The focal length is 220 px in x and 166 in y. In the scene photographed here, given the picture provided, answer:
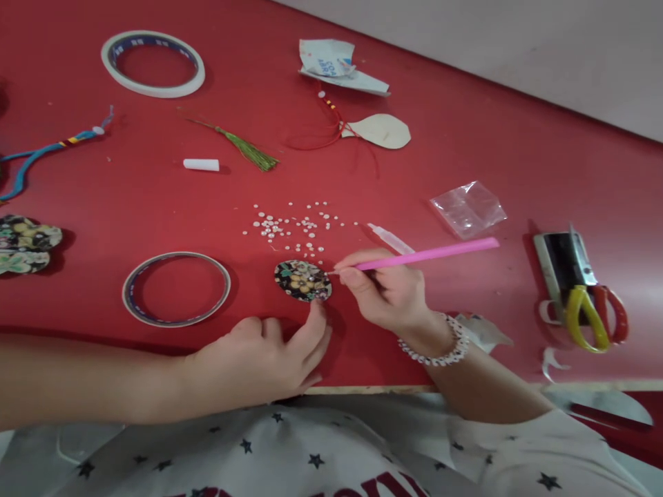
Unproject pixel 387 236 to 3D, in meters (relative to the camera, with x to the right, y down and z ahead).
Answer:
(0.061, -0.018, 0.267)

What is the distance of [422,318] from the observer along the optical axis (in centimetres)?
20.3

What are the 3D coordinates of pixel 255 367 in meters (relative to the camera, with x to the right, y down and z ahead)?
(-0.051, 0.105, 0.137)

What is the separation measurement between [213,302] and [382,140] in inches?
12.67

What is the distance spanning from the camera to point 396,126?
307mm

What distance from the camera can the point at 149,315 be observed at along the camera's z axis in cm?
16.0

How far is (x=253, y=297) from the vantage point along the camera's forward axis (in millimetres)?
197

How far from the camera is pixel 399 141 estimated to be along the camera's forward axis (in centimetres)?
30.4

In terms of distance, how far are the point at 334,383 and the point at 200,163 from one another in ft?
1.04

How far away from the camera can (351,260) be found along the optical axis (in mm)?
189

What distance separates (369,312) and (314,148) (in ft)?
0.78

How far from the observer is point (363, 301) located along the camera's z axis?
187 millimetres

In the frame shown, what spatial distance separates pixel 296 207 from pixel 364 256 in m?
0.10

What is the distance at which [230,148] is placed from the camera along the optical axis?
0.21 m

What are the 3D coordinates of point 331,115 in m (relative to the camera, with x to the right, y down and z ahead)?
(-0.001, -0.214, 0.267)

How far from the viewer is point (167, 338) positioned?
0.16m

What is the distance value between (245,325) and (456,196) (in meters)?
0.33

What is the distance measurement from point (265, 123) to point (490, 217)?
32.7 cm
